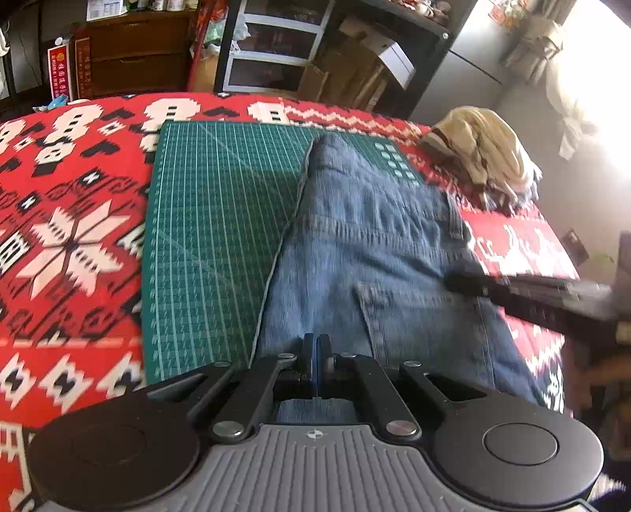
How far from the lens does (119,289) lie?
0.518 feet

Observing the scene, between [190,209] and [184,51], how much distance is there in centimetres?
121.5

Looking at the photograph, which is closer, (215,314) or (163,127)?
(215,314)

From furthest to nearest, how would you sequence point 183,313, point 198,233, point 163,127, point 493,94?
1. point 493,94
2. point 163,127
3. point 198,233
4. point 183,313

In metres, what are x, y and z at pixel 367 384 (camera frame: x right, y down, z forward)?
(0.015, 0.032, 0.079)

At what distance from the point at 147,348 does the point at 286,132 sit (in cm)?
26.6

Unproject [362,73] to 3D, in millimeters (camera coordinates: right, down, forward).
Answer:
(217, -931, 1117)

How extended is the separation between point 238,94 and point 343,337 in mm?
348

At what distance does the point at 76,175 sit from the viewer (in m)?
0.189

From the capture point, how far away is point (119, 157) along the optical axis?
215 mm

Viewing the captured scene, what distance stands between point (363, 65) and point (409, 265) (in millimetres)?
1311

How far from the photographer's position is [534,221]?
1.362ft

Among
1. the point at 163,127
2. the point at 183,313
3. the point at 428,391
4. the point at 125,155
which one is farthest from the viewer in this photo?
the point at 163,127

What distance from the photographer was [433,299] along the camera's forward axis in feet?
0.673

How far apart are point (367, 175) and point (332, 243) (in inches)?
3.16

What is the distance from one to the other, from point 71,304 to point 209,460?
0.167 meters

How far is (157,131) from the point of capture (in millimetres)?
248

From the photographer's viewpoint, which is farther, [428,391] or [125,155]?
[125,155]

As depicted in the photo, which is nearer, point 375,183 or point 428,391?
point 428,391

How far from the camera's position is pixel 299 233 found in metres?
0.178

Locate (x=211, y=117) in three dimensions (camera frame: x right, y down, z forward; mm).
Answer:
(-120, -181, 289)

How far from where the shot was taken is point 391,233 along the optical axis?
21.3cm

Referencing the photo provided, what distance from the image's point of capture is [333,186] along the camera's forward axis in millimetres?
194
